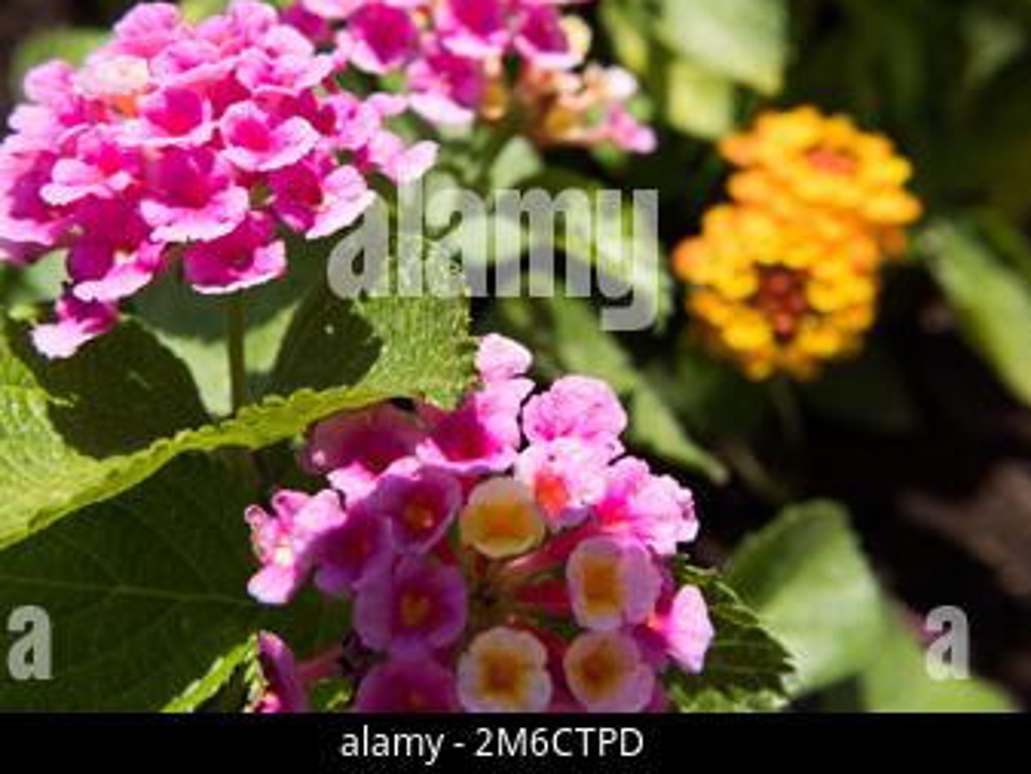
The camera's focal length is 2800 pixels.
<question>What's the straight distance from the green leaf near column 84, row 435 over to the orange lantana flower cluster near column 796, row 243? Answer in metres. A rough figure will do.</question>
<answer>0.10 metres</answer>
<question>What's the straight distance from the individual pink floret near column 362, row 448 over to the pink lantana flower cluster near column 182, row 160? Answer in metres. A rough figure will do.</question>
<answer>0.03 metres</answer>
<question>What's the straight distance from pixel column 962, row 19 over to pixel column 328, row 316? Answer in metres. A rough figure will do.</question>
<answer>0.17 metres</answer>
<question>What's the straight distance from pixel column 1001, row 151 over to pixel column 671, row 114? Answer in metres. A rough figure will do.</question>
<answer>0.07 metres</answer>
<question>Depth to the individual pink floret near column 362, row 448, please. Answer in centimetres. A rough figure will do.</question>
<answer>22 centimetres</answer>
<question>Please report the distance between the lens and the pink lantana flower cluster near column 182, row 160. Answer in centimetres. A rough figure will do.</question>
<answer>23 centimetres</answer>
